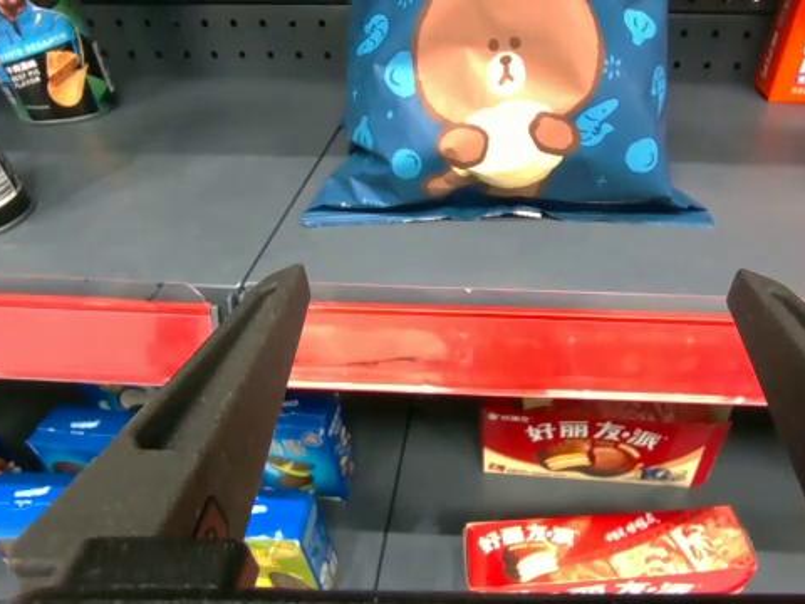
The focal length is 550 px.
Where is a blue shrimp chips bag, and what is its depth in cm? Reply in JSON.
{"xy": [507, 106], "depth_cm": 25.8}
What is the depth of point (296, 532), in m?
0.437
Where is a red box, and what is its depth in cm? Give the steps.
Location: (651, 552)
Edges: (465, 550), (753, 550)
Span in pixels = 753 - 465 = 288 px
Actual span: about 25.2 cm
Depth = focal length * actual span / span in pixels = 550 * 25.2 / 288 = 48.1 cm
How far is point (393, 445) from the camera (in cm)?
65.9
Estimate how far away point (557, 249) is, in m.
0.276
